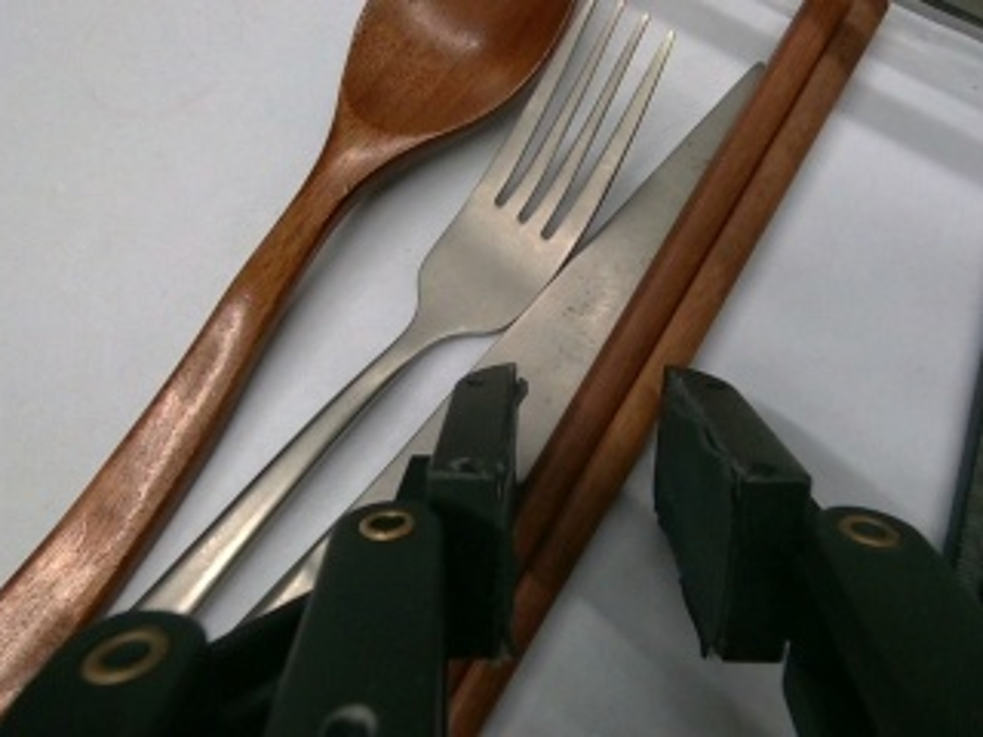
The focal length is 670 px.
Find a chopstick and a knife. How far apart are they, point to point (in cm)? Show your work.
Chopstick: pixel (597, 443), depth ≈ 11.2 cm
Knife: pixel (557, 336), depth ≈ 11.9 cm
Offset across the image ≈ 1.9 cm
Depth offset = 11.9 - 11.2 = 0.7 cm
Total distance = sqrt(offset across the image^2 + depth offset^2) = sqrt(1.9^2 + 0.7^2) = 2.0 cm
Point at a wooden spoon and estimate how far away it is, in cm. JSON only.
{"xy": [446, 53], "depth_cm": 12.7}
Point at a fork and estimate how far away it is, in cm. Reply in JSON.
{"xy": [505, 244], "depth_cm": 12.5}
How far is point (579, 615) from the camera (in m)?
0.10
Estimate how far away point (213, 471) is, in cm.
12.0
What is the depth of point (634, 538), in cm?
10.8
